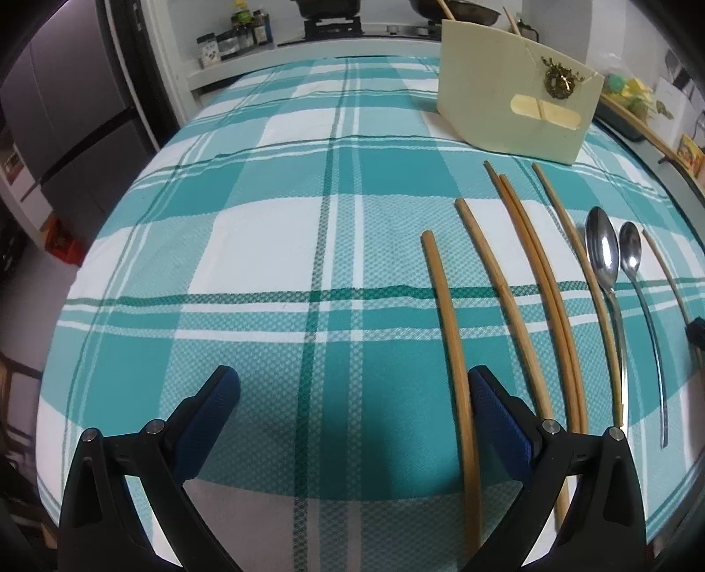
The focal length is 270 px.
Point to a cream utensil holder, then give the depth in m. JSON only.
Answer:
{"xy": [511, 101], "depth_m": 0.141}

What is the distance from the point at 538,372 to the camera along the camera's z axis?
89mm

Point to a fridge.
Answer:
(57, 115)

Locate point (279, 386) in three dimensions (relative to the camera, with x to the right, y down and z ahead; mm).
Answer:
(-27, 37, 98)

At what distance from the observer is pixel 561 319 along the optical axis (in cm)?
10.0

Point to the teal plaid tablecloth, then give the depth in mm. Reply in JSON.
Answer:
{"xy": [264, 219], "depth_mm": 148}

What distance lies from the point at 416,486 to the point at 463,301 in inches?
3.09

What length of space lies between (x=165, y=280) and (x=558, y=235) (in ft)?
0.782

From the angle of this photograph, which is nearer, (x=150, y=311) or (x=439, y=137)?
(x=150, y=311)

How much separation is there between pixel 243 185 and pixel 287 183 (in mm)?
33

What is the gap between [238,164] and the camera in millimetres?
189

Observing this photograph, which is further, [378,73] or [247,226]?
[378,73]

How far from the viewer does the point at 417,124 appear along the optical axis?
0.687 feet

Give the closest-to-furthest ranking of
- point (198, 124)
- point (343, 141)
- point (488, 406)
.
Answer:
point (488, 406), point (343, 141), point (198, 124)

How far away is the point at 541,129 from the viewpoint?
154 mm

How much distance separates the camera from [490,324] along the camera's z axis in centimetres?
10.6

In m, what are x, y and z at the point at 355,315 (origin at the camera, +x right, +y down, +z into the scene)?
(0.002, 0.010, 0.112)

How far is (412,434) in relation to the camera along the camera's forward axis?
8.5 centimetres

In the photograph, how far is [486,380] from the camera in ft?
0.279

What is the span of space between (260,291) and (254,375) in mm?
40
